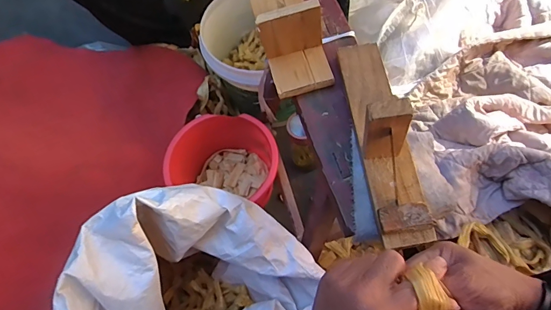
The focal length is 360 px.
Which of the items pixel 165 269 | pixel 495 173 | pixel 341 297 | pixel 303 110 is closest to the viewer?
pixel 341 297

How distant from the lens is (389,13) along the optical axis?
83.0 cm

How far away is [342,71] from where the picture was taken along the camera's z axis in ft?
1.595

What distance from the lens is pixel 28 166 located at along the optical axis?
0.873m

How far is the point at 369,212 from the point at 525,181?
14.84 inches

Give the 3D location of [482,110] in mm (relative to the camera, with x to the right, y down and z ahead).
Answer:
(449, -96, 742)

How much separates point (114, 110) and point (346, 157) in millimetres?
670

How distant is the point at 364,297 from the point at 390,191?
163 millimetres

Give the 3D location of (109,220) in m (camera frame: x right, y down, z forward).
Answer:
(-0.204, 0.081, 0.477)

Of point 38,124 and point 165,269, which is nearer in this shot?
point 165,269

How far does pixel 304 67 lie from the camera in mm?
503

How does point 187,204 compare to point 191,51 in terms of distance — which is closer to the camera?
point 187,204

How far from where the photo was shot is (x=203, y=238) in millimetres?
573

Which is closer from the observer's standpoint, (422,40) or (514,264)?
(514,264)

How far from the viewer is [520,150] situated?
0.596 m

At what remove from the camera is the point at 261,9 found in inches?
22.15

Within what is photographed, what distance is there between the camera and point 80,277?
457mm

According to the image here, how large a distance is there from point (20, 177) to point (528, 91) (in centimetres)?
116.3

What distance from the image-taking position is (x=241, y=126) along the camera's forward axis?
2.638 feet

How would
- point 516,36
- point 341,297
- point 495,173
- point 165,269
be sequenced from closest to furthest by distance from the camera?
point 341,297 < point 495,173 < point 165,269 < point 516,36

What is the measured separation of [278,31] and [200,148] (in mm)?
403

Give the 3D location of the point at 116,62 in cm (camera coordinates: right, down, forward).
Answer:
(-38.9, -23.0, 93.7)

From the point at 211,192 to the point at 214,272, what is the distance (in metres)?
0.233
